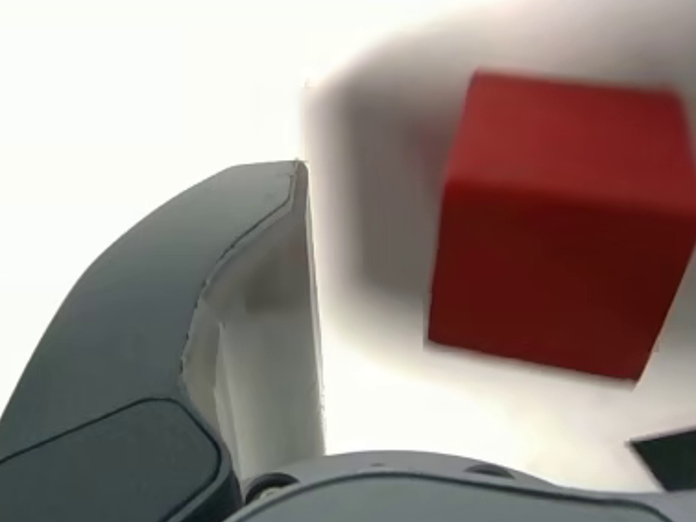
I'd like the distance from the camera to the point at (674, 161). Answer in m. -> 0.115 m
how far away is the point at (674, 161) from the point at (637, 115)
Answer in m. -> 0.017 m
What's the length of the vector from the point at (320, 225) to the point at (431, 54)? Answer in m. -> 0.054 m
